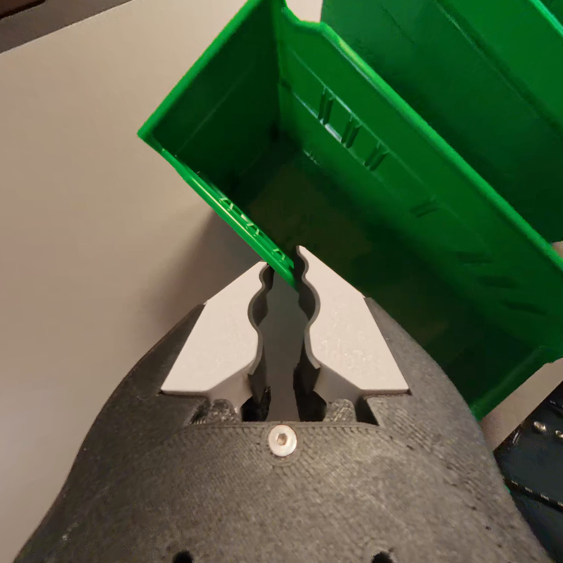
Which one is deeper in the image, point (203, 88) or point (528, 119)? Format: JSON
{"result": "point (528, 119)"}

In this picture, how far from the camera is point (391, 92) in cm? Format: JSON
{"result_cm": 11.4}

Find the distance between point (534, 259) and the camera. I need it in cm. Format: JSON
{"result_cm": 12.5}

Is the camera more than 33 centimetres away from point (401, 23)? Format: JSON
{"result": false}

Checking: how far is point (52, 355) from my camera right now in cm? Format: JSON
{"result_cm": 19.1}

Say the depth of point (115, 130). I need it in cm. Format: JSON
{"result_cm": 21.7}

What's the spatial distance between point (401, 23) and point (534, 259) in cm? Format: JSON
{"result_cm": 18.8}

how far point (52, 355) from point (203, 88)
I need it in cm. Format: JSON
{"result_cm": 22.7}

